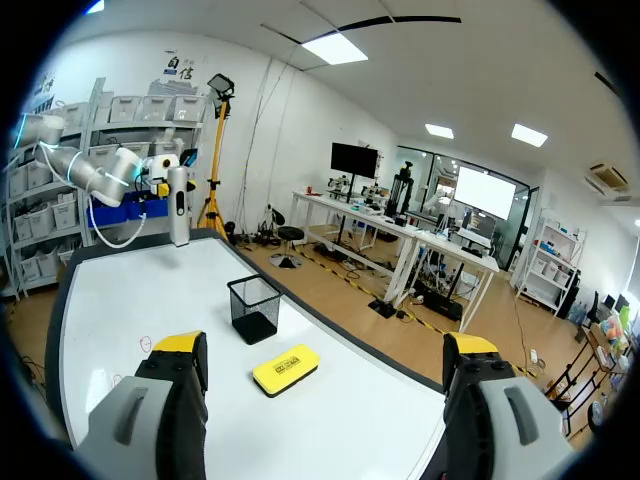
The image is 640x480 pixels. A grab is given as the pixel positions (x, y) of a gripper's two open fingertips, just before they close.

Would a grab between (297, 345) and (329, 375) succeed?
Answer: No

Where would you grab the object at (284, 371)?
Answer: [[275, 354], [305, 390]]

